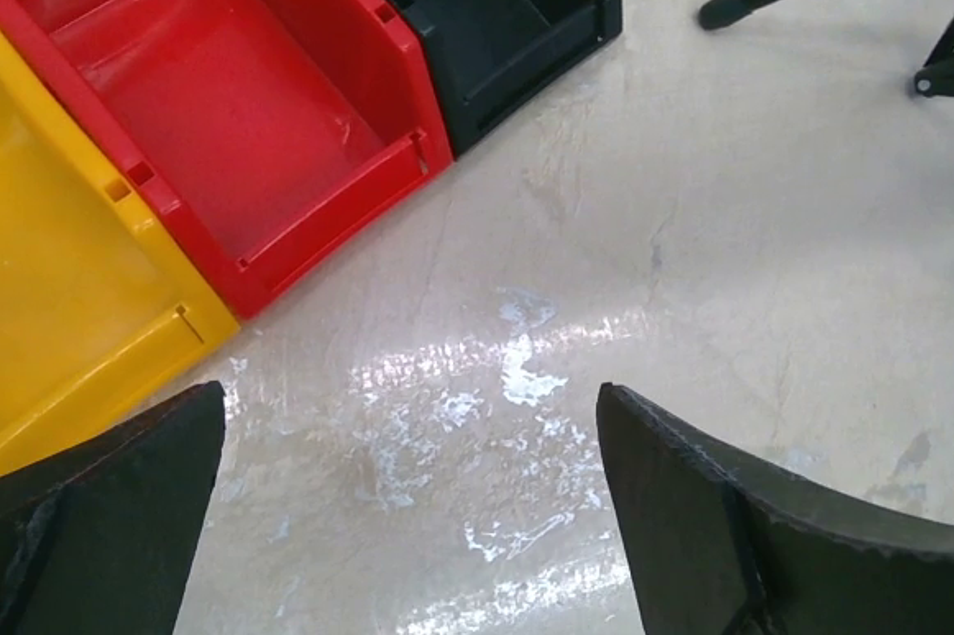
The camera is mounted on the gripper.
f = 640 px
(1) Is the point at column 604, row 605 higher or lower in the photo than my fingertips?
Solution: lower
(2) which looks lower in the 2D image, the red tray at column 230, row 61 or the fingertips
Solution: the fingertips
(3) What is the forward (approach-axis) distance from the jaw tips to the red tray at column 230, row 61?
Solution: 21.4 centimetres
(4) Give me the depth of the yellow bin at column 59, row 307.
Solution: 28.0 centimetres
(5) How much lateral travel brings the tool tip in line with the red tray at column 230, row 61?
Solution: 9.6 centimetres to the left
